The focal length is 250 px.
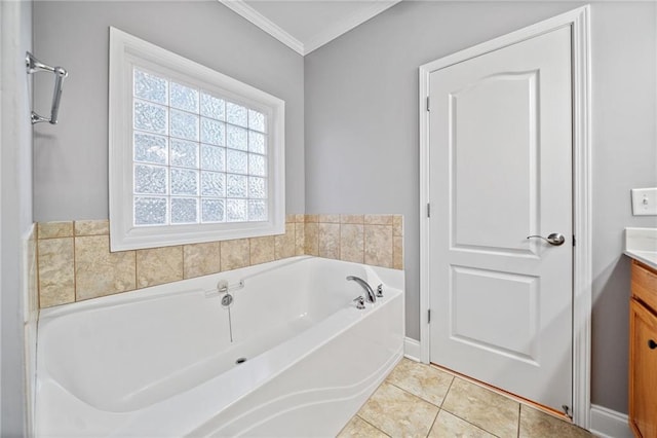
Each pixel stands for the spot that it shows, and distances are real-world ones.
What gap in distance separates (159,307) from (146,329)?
4.6 inches

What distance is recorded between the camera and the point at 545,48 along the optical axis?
1.33 m

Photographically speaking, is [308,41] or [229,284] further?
[308,41]

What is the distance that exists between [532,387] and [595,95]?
154cm

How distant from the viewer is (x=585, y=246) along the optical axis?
4.04 feet

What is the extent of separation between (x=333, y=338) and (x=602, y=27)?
1932mm

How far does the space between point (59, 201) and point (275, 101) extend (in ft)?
5.32

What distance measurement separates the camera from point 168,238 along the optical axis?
63.0 inches

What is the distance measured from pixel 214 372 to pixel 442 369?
4.78 ft

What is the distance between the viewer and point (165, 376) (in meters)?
1.39

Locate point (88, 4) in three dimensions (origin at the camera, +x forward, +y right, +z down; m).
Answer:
(1.29, -1.22, -1.09)

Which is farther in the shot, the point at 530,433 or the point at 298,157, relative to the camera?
the point at 298,157

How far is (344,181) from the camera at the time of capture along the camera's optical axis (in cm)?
219

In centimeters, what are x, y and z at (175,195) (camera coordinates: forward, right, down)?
(169, -103, -15)

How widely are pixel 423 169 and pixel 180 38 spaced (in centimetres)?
181

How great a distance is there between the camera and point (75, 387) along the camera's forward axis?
1.07 m

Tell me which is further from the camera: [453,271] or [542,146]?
[453,271]

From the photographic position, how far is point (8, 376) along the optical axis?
0.46 metres

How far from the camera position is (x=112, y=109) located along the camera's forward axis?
1.37 metres

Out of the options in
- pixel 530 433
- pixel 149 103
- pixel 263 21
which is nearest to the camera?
pixel 530 433

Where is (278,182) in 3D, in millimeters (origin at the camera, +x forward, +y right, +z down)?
(2311, -454, -332)

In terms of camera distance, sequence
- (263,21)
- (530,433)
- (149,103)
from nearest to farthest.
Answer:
(530,433) → (149,103) → (263,21)

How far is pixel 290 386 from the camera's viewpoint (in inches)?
37.3
